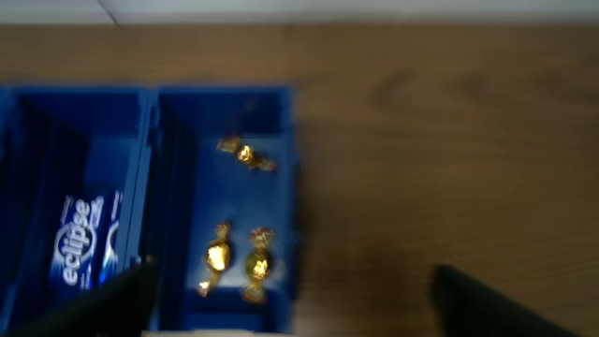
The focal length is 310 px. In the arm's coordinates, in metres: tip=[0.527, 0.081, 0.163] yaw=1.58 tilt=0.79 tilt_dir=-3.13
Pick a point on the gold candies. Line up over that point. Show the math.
Gold candies: pixel (218, 256)
Going straight down, the gripper lands at: (299, 264)
Offset right in the image ≈ -0.067 m
Offset up in the image ≈ 0.005 m
Image right, in the arm's axes = (cos(yaw), sin(yaw)) = (cos(1.58), sin(1.58)) = (-0.009, 1.000)
Image up, in the arm's axes = (-sin(yaw), cos(yaw)) = (-1.000, -0.009)
Move = offset right * image right + offset up * image up = -0.067 * (-0.009, 1.000) + 0.005 * (-1.000, -0.009) = (-0.004, -0.067) m
New position = tip + move = (0.527, 0.081) + (-0.004, -0.067) = (0.523, 0.014) m
Distance to move = sqrt((-0.004)^2 + (-0.067)^2) = 0.067 m
Lined up before the move (within 0.02 m)? 0.067 >= 0.02, so no
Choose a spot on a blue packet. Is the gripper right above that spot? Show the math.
Blue packet: pixel (80, 238)
Going straight down, the gripper lands at: (299, 264)
Offset right in the image ≈ -0.174 m
Offset up in the image ≈ 0.016 m
Image right, in the arm's axes = (cos(yaw), sin(yaw)) = (cos(1.58), sin(1.58)) = (-0.009, 1.000)
Image up, in the arm's axes = (-sin(yaw), cos(yaw)) = (-1.000, -0.009)
Move = offset right * image right + offset up * image up = -0.174 * (-0.009, 1.000) + 0.016 * (-1.000, -0.009) = (-0.014, -0.174) m
New position = tip + move = (0.527, 0.081) + (-0.014, -0.174) = (0.513, -0.093) m
Distance to move = sqrt((-0.014)^2 + (-0.174)^2) = 0.175 m
Lined up (within 0.02 m)? 0.175 >= 0.02, so no
